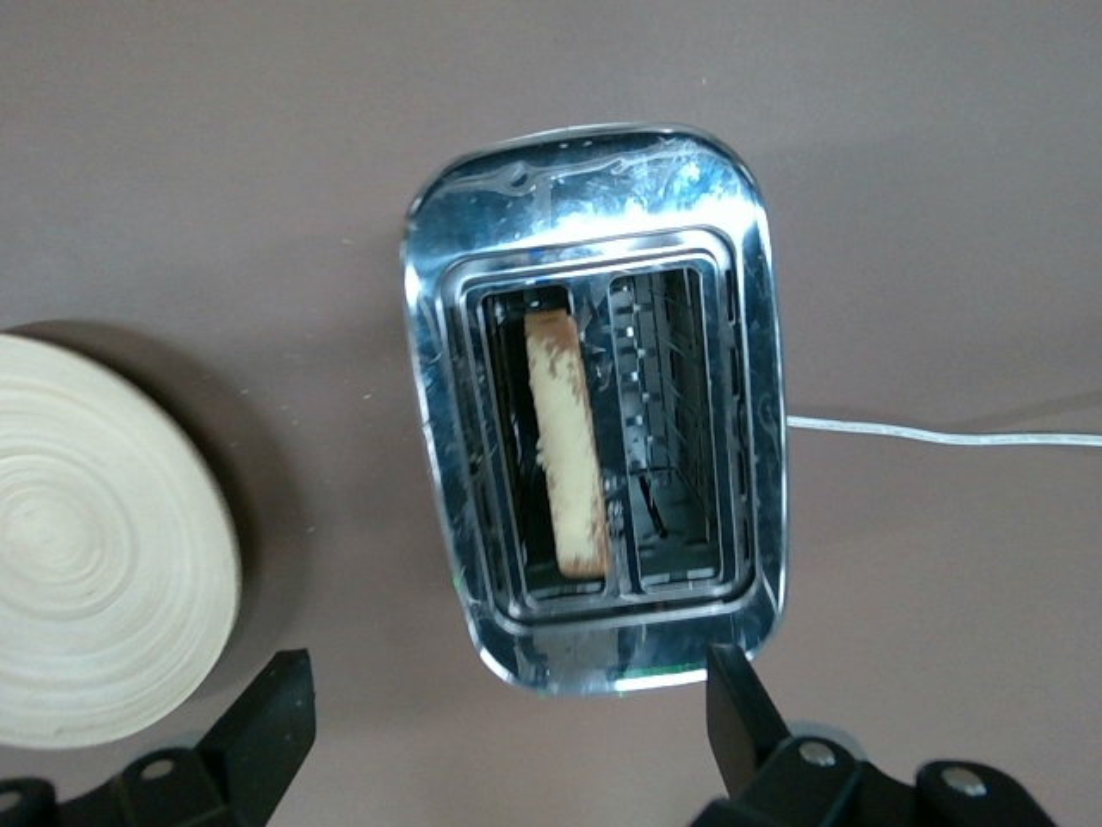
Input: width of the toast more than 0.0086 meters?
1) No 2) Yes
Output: 2) Yes
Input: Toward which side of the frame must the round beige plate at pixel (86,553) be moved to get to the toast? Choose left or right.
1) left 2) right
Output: 2) right
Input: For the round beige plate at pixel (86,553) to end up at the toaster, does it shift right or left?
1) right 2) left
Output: 1) right
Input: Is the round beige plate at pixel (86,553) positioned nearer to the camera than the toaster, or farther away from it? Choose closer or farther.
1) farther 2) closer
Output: 1) farther
